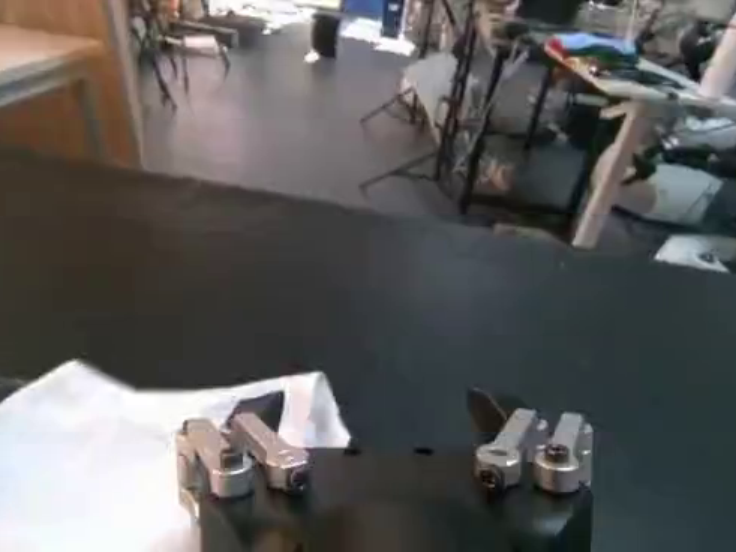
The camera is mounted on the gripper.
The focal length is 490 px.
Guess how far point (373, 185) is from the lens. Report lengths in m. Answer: 2.62 metres
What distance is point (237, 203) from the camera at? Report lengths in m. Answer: 0.55 metres
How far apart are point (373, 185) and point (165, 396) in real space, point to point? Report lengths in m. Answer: 2.39 metres
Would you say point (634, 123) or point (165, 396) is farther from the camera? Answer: point (634, 123)
